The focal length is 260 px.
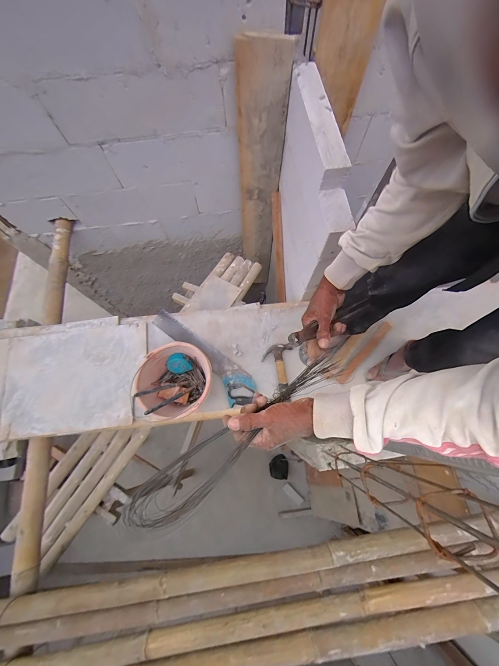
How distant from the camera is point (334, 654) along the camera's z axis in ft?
2.454

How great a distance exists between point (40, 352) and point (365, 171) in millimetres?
1669

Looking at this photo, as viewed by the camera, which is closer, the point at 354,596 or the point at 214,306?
the point at 354,596

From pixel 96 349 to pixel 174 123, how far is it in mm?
900

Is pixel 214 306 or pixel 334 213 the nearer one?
pixel 334 213

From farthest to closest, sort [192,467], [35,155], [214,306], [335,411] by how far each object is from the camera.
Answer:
[192,467] → [214,306] → [35,155] → [335,411]

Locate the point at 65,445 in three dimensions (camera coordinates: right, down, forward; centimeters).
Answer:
(-92.4, 56.4, 129.1)

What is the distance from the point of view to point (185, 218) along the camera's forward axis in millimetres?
1381

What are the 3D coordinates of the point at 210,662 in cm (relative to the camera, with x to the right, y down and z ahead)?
(-11.5, 98.0, 76.3)

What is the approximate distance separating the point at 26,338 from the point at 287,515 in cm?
247.0

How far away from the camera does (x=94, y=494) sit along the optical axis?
117.7cm

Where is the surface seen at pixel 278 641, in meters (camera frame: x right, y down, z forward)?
(0.088, 0.936, 0.778)

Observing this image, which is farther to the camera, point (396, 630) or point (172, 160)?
point (172, 160)

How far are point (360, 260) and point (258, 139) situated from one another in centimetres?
87.2

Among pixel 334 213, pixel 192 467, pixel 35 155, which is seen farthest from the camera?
pixel 192 467

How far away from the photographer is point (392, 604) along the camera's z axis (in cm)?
80.4

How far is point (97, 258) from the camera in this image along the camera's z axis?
156.2 cm

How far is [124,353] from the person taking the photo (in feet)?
3.246

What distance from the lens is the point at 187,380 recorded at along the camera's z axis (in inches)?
37.29

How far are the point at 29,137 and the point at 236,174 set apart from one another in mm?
782

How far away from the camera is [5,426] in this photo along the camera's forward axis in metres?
0.920

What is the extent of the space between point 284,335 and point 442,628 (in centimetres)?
99.9

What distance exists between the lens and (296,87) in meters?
0.837
